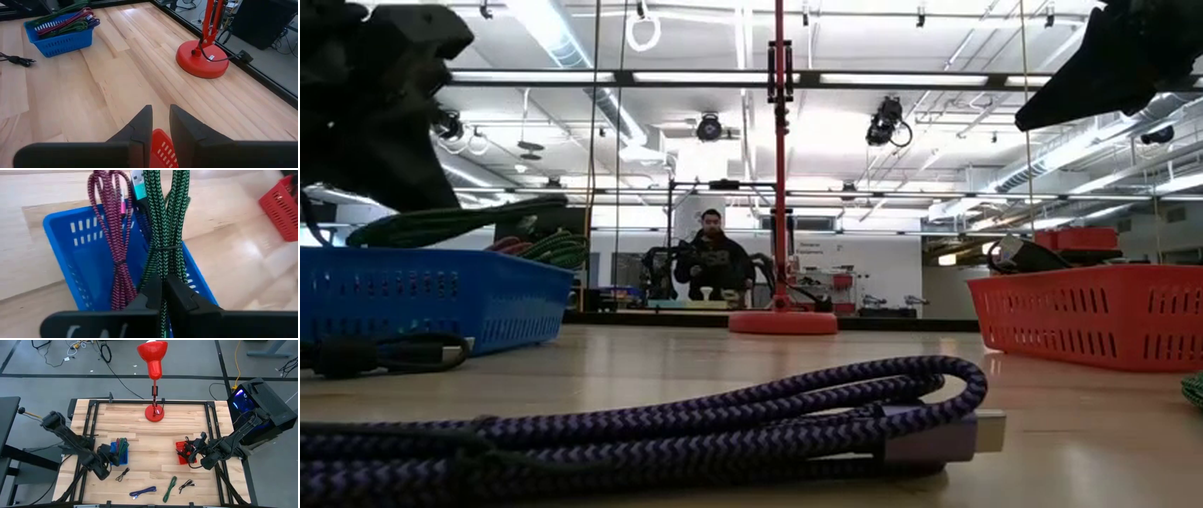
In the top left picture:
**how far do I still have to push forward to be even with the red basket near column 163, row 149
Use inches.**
3.5 inches

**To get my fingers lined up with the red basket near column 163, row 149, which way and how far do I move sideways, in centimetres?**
right 1.3 centimetres

